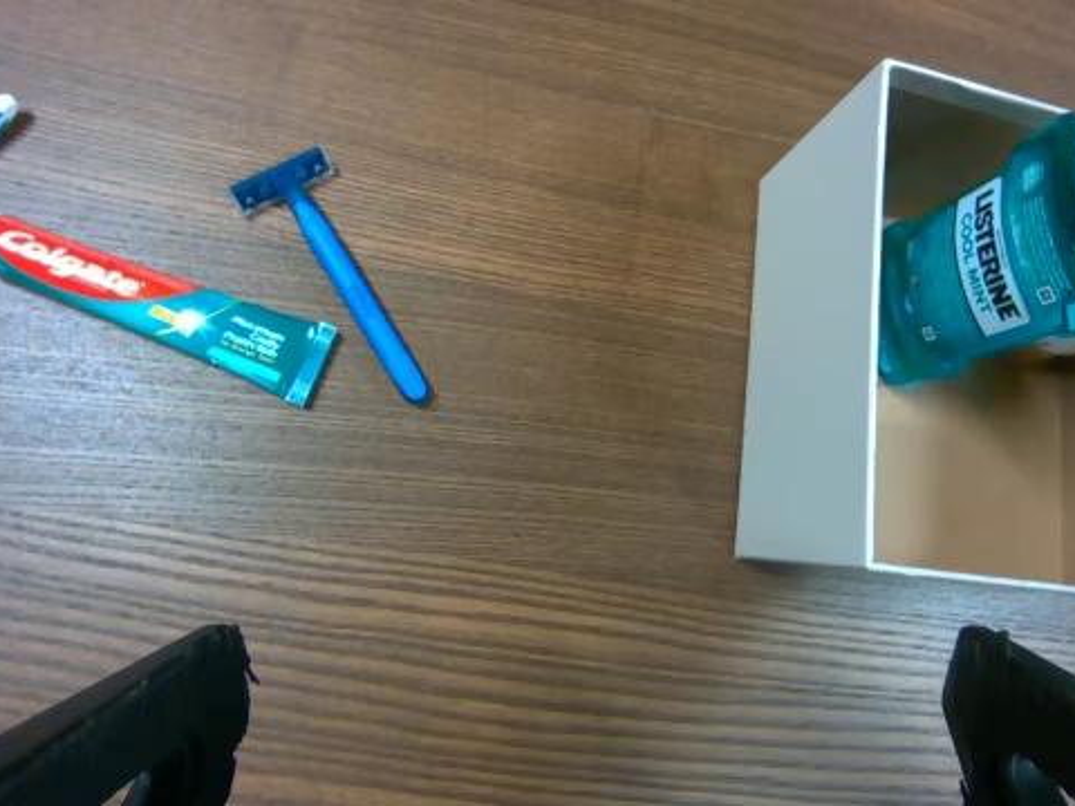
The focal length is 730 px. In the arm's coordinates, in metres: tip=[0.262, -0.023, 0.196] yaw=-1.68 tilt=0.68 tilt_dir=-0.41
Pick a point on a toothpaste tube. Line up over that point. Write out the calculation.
Toothpaste tube: pixel (269, 345)
Where the gripper would land: (476, 579)
Gap right in the image ≈ -0.084 m
Gap up in the image ≈ 0.089 m
Image right, in the arm's axes = (cos(yaw), sin(yaw)) = (cos(-1.68), sin(-1.68)) = (-0.109, -0.994)
Image up, in the arm's axes = (-sin(yaw), cos(yaw)) = (0.994, -0.109)
Move = gap right * image right + gap up * image up = -0.084 * (-0.109, -0.994) + 0.089 * (0.994, -0.109) = (0.098, 0.074) m
Goal = tip + move = (0.262, -0.023) + (0.098, 0.074) = (0.360, 0.051) m
Length of the move = sqrt(0.098^2 + 0.074^2) = 0.123 m
Lined up before the move (within 0.02 m)? 0.123 >= 0.02, so no
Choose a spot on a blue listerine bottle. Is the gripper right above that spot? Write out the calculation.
Blue listerine bottle: pixel (1035, 260)
Where the gripper would land: (476, 579)
Gap right in the image ≈ 0.178 m
Gap up in the image ≈ 0.113 m
Image right, in the arm's axes = (cos(yaw), sin(yaw)) = (cos(-1.68), sin(-1.68)) = (-0.109, -0.994)
Image up, in the arm's axes = (-sin(yaw), cos(yaw)) = (0.994, -0.109)
Move = gap right * image right + gap up * image up = 0.178 * (-0.109, -0.994) + 0.113 * (0.994, -0.109) = (0.093, -0.189) m
Goal = tip + move = (0.262, -0.023) + (0.093, -0.189) = (0.355, -0.212) m
Length of the move = sqrt(0.093^2 + (-0.189)^2) = 0.211 m
Lined up (within 0.02 m)? 0.211 >= 0.02, so no
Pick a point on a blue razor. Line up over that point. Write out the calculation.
Blue razor: pixel (278, 186)
Where the gripper would land: (476, 579)
Gap right in the image ≈ -0.087 m
Gap up in the image ≈ 0.155 m
Image right, in the arm's axes = (cos(yaw), sin(yaw)) = (cos(-1.68), sin(-1.68)) = (-0.109, -0.994)
Image up, in the arm's axes = (-sin(yaw), cos(yaw)) = (0.994, -0.109)
Move = gap right * image right + gap up * image up = -0.087 * (-0.109, -0.994) + 0.155 * (0.994, -0.109) = (0.164, 0.070) m
Goal = tip + move = (0.262, -0.023) + (0.164, 0.070) = (0.426, 0.047) m
Length of the move = sqrt(0.164^2 + 0.070^2) = 0.178 m
Lined up before the move (within 0.02 m)? 0.178 >= 0.02, so no
